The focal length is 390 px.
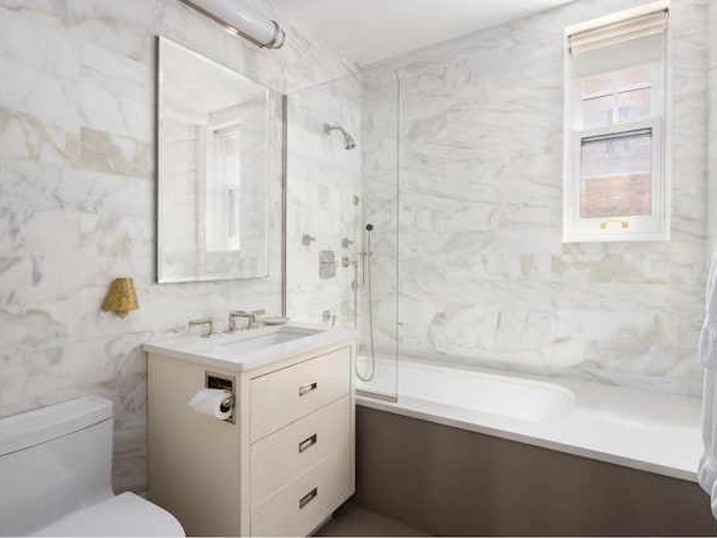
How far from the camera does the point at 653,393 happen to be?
2091mm

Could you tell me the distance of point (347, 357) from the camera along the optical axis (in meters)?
1.91

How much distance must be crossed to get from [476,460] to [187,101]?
202 cm

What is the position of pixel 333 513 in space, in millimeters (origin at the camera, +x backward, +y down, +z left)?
(-1955, 1218, 124)

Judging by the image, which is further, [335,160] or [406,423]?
[335,160]

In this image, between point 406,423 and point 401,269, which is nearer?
point 406,423

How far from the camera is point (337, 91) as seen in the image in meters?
2.31

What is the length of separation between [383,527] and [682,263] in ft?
6.71

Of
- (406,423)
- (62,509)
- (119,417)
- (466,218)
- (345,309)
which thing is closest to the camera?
(62,509)

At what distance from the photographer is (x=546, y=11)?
2377 mm

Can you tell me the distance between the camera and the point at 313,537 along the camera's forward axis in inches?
71.0

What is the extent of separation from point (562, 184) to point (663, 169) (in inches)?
19.6

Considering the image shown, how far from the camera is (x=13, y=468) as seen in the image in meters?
1.15

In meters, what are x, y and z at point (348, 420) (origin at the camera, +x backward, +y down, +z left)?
(-1.91, 0.74, 0.05)

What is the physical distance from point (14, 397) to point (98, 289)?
0.42 m

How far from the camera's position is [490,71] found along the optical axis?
2.57m

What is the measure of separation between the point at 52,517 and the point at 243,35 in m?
2.16

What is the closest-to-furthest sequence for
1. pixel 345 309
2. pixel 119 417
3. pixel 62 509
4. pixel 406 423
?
pixel 62 509 → pixel 119 417 → pixel 406 423 → pixel 345 309

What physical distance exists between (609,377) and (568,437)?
0.95 meters

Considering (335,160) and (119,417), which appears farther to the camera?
(335,160)

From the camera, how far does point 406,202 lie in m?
2.88

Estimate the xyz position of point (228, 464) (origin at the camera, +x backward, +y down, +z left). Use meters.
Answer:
(-1.38, 0.68, 0.45)

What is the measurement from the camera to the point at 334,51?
2.78 meters
